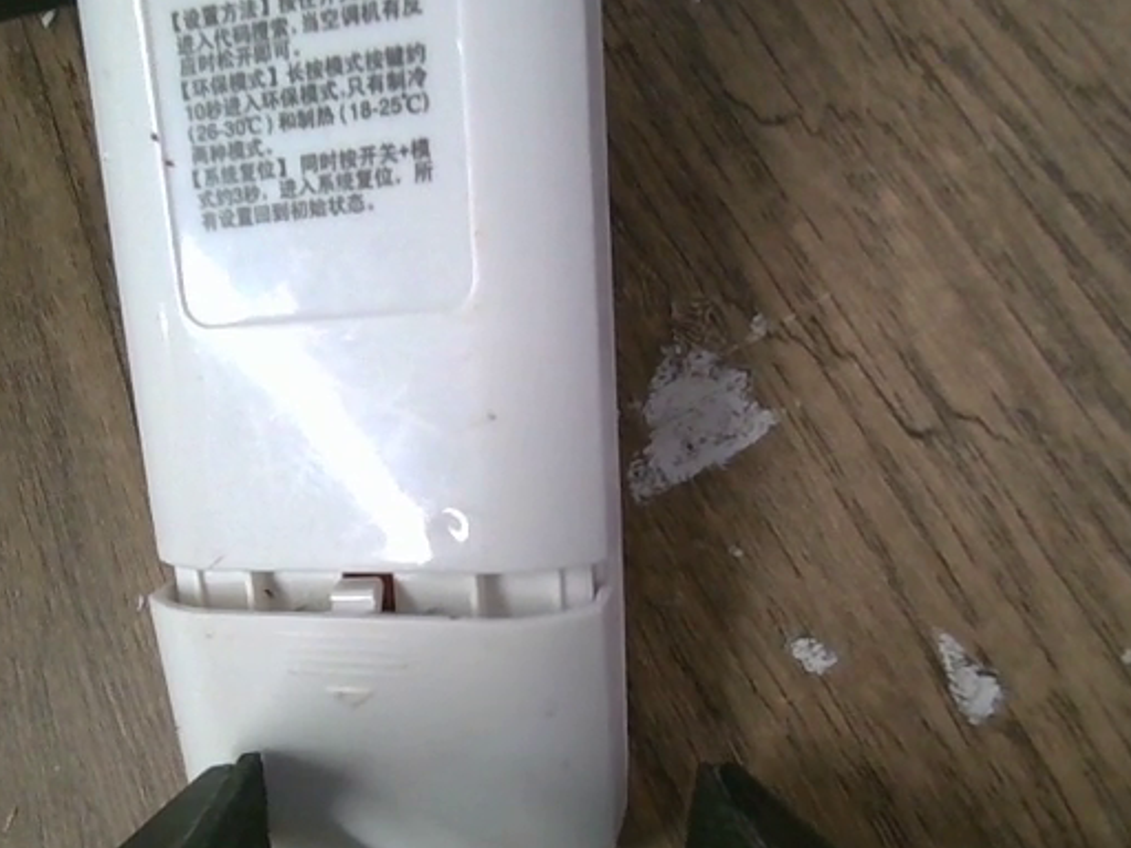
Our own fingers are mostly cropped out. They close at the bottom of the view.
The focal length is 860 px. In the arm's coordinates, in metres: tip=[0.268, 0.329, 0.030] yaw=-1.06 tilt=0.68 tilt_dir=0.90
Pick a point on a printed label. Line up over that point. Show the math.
Printed label: pixel (312, 140)
Going straight down, the gripper lands at: (511, 816)
Gap right in the picture: about -0.012 m
Gap up in the picture: about 0.066 m
Picture right, in the arm's axes = (cos(yaw), sin(yaw)) = (cos(-1.06), sin(-1.06)) = (0.489, -0.872)
Picture up, in the arm's axes = (-sin(yaw), cos(yaw)) = (0.872, 0.489)
Move = gap right * picture right + gap up * picture up = -0.012 * (0.489, -0.872) + 0.066 * (0.872, 0.489) = (0.052, 0.043) m
Goal = tip + move = (0.268, 0.329) + (0.052, 0.043) = (0.320, 0.372) m
Distance to move = sqrt(0.052^2 + 0.043^2) = 0.067 m
Lined up to begin with (within 0.02 m)? 0.067 >= 0.02, so no
